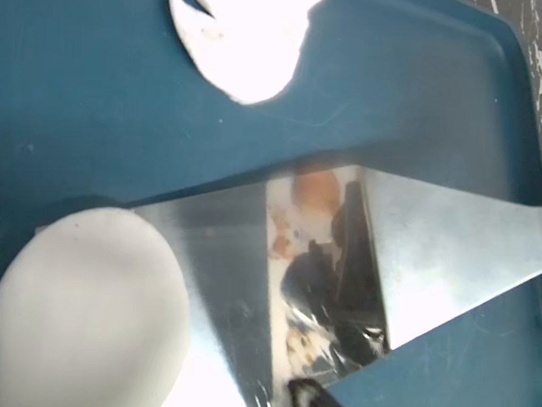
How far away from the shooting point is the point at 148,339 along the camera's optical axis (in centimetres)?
11.5

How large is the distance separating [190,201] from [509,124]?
28.7 cm

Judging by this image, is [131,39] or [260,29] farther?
[260,29]

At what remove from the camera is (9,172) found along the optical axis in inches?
3.80

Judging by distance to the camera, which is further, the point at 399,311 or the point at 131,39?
the point at 399,311

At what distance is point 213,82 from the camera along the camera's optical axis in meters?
0.15

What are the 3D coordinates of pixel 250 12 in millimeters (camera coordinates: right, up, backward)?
(-8, 68, -160)

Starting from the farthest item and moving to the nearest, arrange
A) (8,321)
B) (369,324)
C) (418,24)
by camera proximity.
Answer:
(418,24) → (369,324) → (8,321)

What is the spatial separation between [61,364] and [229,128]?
95 mm

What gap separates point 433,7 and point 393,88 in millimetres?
65

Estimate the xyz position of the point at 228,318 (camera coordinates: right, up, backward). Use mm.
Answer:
(-15, -36, -146)

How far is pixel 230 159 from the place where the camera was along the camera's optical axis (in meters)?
0.16

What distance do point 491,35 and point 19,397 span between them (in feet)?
1.17

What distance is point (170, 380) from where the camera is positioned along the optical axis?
119 mm

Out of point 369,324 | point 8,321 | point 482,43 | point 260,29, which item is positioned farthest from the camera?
point 482,43

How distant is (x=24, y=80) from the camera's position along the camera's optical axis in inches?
3.93

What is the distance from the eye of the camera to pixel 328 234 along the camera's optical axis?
0.19 meters

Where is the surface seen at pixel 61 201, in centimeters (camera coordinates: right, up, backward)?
(-5.8, 0.0, -10.8)

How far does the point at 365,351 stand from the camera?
20.4 centimetres

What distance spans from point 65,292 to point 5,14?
73 mm

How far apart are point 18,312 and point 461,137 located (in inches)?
10.82

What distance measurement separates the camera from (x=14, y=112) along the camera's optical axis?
0.10 meters

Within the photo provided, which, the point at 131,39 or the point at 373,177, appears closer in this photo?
the point at 131,39
